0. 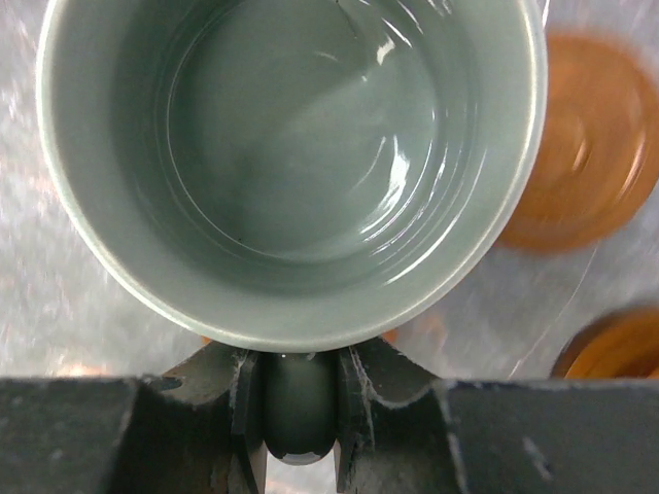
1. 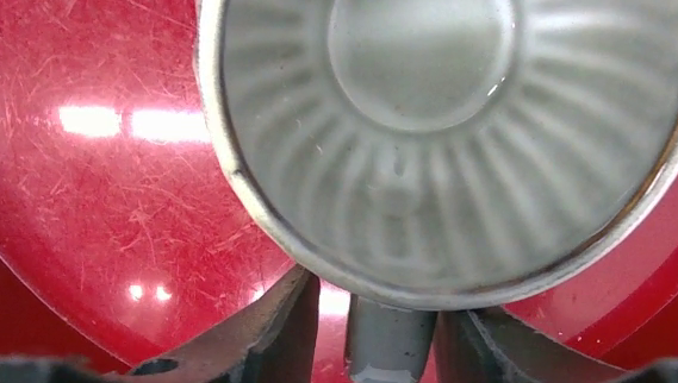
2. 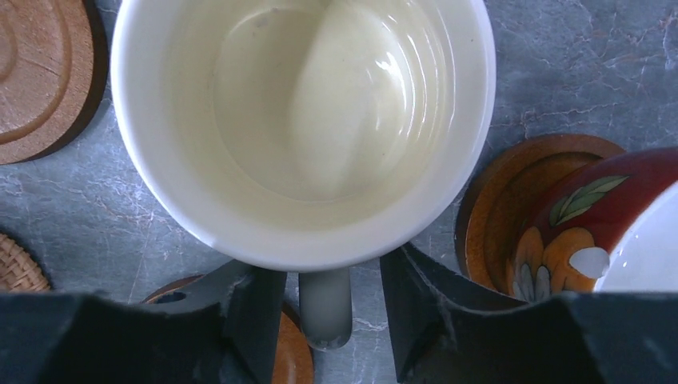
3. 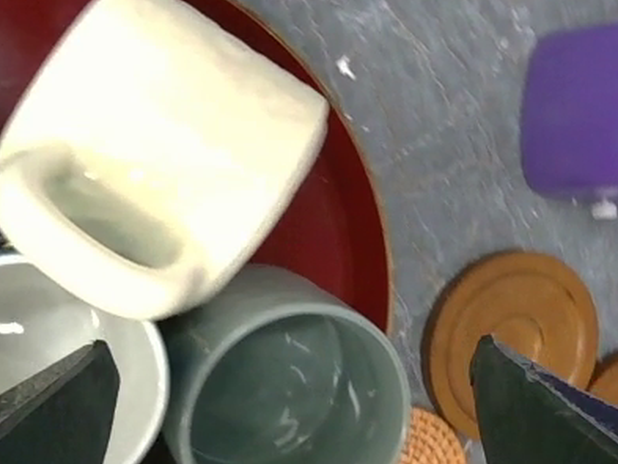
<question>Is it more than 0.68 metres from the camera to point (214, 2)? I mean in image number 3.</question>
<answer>no</answer>
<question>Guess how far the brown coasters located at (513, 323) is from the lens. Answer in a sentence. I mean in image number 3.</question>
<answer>The estimated depth of the brown coasters located at (513, 323) from the camera is 0.374 metres.</answer>
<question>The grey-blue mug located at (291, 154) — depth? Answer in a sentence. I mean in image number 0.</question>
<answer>The depth of the grey-blue mug located at (291, 154) is 0.154 metres.</answer>
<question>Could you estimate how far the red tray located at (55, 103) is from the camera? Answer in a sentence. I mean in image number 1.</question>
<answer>The estimated depth of the red tray located at (55, 103) from the camera is 0.167 metres.</answer>
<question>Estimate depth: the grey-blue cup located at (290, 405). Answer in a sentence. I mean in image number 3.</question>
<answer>The distance between the lens and the grey-blue cup located at (290, 405) is 0.338 metres.</answer>
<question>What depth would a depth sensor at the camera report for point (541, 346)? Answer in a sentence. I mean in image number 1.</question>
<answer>Point (541, 346) appears at a camera distance of 0.080 metres.</answer>
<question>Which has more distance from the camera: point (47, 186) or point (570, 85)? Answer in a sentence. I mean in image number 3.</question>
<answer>Of point (570, 85) and point (47, 186), the one with the larger depth is point (570, 85).</answer>
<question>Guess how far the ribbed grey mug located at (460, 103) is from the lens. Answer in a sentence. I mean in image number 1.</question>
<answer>Looking through the camera, the ribbed grey mug located at (460, 103) is about 0.127 metres away.</answer>
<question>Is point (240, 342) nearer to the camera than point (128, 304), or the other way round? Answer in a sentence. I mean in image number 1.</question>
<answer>Between point (128, 304) and point (240, 342), the one more in the foreground is point (240, 342).</answer>
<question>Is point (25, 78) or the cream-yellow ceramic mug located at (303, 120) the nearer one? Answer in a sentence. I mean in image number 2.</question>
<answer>The nearer to the camera, of point (25, 78) and the cream-yellow ceramic mug located at (303, 120), is the cream-yellow ceramic mug located at (303, 120).</answer>
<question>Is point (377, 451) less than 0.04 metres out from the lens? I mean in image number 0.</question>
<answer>no</answer>
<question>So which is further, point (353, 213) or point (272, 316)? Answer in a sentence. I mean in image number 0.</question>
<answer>Of point (353, 213) and point (272, 316), the one sitting further away is point (353, 213).</answer>
